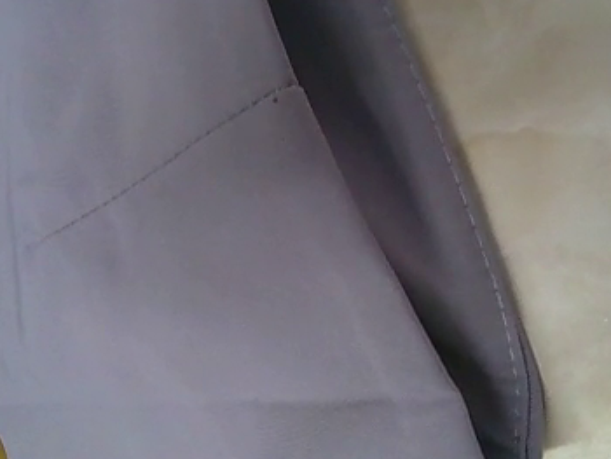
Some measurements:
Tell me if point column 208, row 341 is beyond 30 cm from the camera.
no
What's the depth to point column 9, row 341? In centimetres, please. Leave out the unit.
23.4
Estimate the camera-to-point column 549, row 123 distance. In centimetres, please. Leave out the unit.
11.5
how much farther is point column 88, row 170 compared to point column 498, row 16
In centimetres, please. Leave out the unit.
7.3
